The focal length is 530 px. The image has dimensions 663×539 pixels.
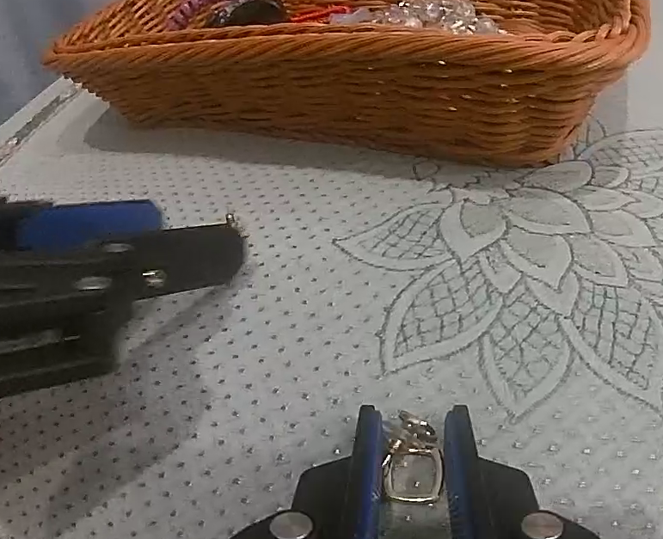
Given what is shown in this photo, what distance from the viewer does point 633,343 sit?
13.0 cm

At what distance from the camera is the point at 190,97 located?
234 millimetres

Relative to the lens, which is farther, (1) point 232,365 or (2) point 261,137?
(2) point 261,137

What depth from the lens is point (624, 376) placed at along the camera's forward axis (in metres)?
0.12

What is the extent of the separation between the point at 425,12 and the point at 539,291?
0.468ft

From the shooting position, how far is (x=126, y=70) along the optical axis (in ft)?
0.71

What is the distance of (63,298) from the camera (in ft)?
0.30

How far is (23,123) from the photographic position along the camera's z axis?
1.243 ft

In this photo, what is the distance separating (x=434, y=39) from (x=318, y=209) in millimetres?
77

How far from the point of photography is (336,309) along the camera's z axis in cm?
16.1

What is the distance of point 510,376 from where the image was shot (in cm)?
13.2

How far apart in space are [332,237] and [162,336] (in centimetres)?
6.6

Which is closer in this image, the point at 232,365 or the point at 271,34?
the point at 232,365

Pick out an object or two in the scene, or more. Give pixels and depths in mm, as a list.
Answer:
- basket (366, 84): 180 mm

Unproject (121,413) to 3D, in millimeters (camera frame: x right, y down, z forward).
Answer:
(-65, 43, 149)

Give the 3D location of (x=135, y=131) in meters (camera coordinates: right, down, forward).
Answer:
(-0.114, -0.079, 0.283)

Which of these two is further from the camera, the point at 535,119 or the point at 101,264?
the point at 535,119

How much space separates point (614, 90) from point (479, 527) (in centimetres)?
23.6
